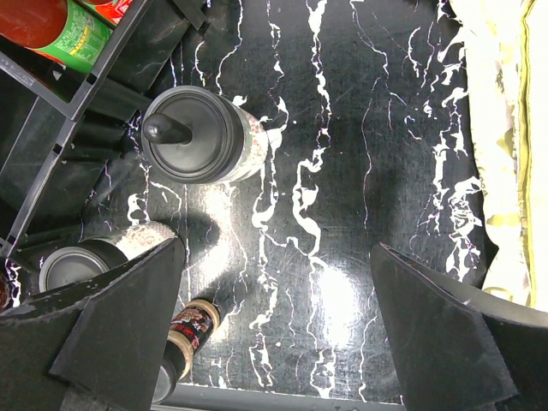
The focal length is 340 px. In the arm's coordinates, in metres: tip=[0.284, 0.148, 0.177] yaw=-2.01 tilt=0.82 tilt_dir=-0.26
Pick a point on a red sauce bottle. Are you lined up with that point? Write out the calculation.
Red sauce bottle: pixel (56, 29)
Going straight down, the gripper lands at: (309, 218)
Offset right in the image ≈ -0.167 m
Offset up in the image ≈ 0.141 m
Image right, in the arm's axes = (cos(yaw), sin(yaw)) = (cos(-2.01), sin(-2.01)) = (-0.425, -0.905)
Image up, in the arm's axes = (-sin(yaw), cos(yaw)) = (0.905, -0.425)
Move = offset right * image right + offset up * image up = -0.167 * (-0.425, -0.905) + 0.141 * (0.905, -0.425) = (0.199, 0.091) m
New position = tip + move = (0.284, 0.148) + (0.199, 0.091) = (0.483, 0.239) m
Length of the move = sqrt(0.199^2 + 0.091^2) = 0.219 m
Lined up (within 0.02 m)? 0.219 >= 0.02, so no
